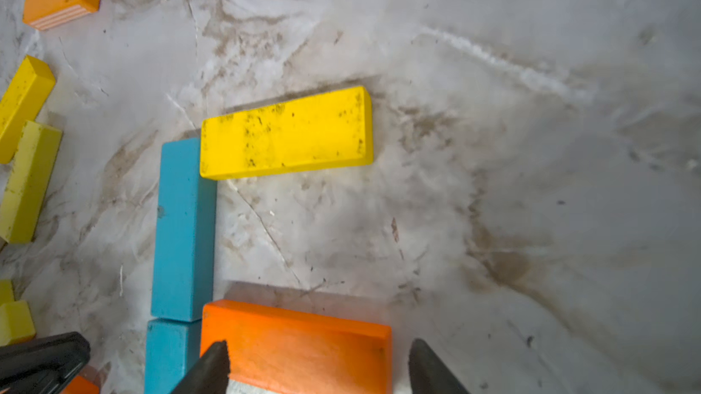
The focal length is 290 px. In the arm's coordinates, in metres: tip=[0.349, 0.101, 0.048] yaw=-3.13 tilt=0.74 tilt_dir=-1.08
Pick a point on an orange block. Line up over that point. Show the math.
Orange block: pixel (296, 352)
Going straight down, the gripper lands at: (338, 341)
Offset right in the picture: about -0.018 m
Offset up in the picture: about -0.006 m
Picture right, in the arm's axes = (cos(yaw), sin(yaw)) = (cos(-3.13), sin(-3.13)) = (-1.000, -0.012)
Picture up, in the arm's axes = (-sin(yaw), cos(yaw)) = (0.012, -1.000)
Move = offset right * picture right + offset up * picture up = -0.018 * (-1.000, -0.012) + (-0.006) * (0.012, -1.000) = (0.018, 0.006) m
New position = tip + move = (0.349, 0.101) + (0.018, 0.006) = (0.367, 0.107) m
Length of the move = sqrt(0.018^2 + 0.006^2) = 0.019 m
Lined up before moving (within 0.02 m)? 0.019 < 0.02, so yes
